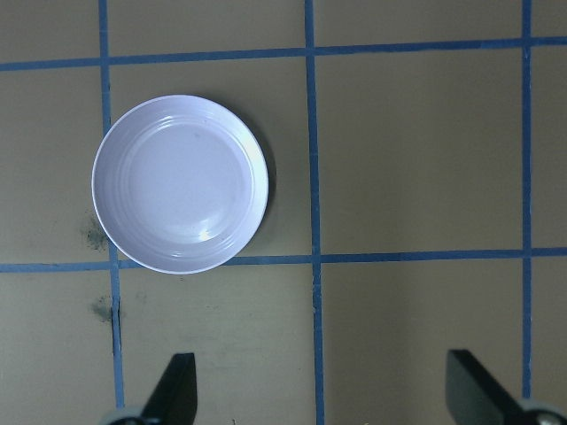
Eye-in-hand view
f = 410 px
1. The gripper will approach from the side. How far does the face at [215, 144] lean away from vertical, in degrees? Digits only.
87
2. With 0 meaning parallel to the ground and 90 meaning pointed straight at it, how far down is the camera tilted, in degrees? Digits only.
86
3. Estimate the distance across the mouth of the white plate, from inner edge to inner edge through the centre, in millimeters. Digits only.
181
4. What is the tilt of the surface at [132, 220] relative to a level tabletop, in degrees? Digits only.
25
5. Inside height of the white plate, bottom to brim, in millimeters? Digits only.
23
